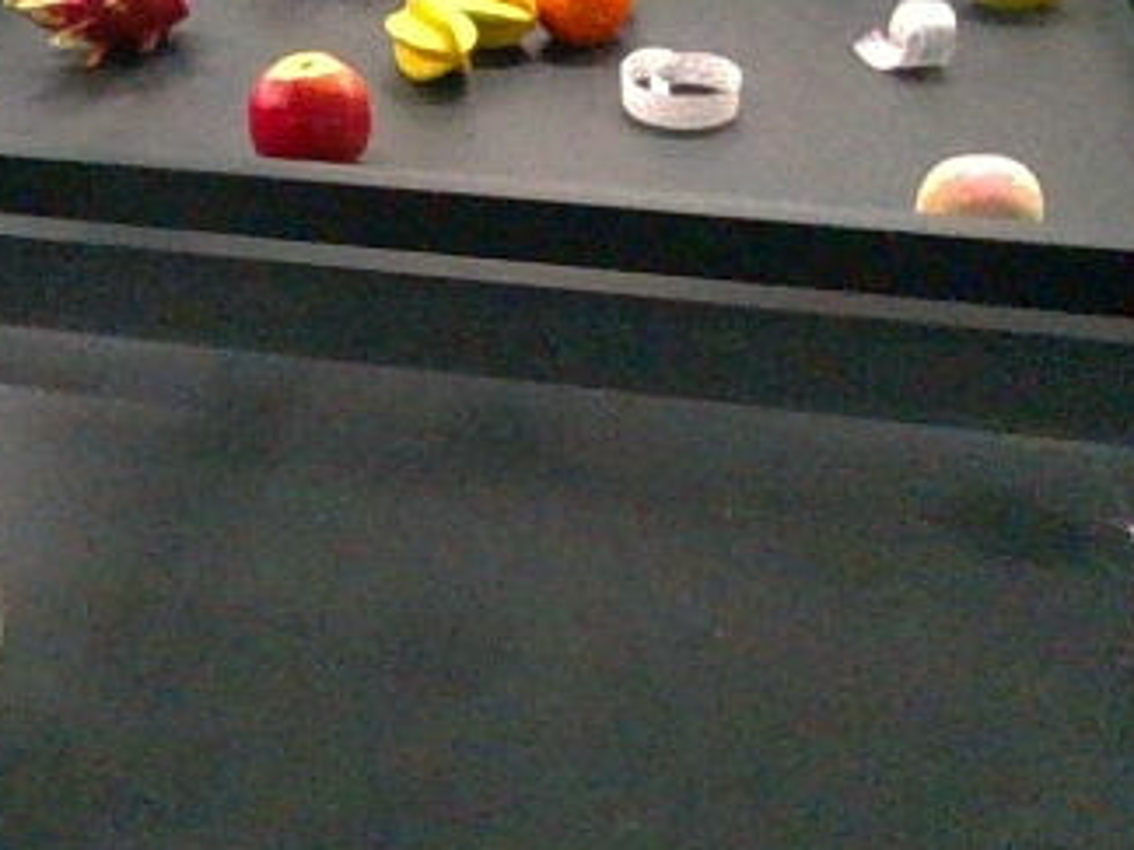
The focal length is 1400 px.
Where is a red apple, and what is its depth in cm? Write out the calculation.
Location: (309, 96)
Edges: (250, 106), (369, 106)
Size in pixels = 369 - 250 = 119 px
True size ~ 9.1 cm
Depth = focal length * true size / size in pixels = 1400 * 9.1 / 119 = 107.1 cm
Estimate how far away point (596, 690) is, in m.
0.638
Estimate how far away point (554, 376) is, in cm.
83.1
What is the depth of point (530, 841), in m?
0.574
